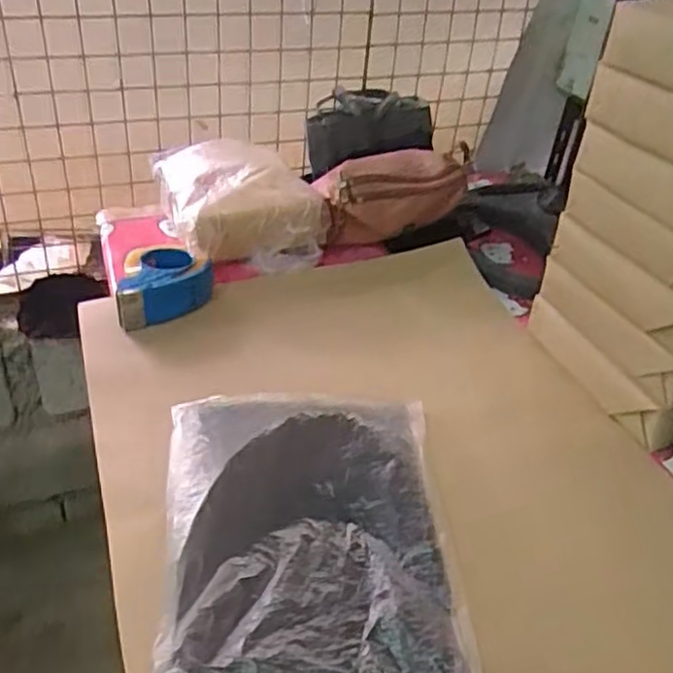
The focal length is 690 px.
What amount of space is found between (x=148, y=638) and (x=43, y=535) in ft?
3.541

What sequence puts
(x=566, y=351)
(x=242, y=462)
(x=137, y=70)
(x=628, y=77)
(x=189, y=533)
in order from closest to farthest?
(x=189, y=533) → (x=242, y=462) → (x=628, y=77) → (x=566, y=351) → (x=137, y=70)

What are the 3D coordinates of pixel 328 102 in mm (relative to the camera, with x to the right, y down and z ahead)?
(-15, -430, 1286)

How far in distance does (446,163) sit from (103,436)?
0.720m

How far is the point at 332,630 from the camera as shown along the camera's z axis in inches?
23.57

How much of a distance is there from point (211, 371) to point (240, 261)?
227 mm

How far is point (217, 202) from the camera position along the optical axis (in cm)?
104.5

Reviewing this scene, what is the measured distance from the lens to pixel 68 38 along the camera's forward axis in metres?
1.078

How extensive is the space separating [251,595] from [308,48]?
972 mm

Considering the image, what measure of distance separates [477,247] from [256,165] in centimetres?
39.9

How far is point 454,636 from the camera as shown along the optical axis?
58.4 cm

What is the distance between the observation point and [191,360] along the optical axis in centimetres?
94.2

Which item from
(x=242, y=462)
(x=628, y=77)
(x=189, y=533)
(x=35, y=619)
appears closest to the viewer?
(x=189, y=533)

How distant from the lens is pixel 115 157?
1.201 m

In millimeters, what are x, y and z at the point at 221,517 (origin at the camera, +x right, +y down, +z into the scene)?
(-110, 173, 654)

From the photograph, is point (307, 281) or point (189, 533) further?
point (307, 281)

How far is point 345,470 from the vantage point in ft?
2.394

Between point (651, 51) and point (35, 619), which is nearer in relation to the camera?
point (651, 51)

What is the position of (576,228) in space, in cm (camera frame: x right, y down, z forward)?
(30.6, -13.7, 90.6)

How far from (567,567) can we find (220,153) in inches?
33.03

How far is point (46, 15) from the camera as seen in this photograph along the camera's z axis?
1043 mm

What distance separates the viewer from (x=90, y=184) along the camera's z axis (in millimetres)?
1204

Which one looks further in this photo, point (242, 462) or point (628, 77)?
point (628, 77)
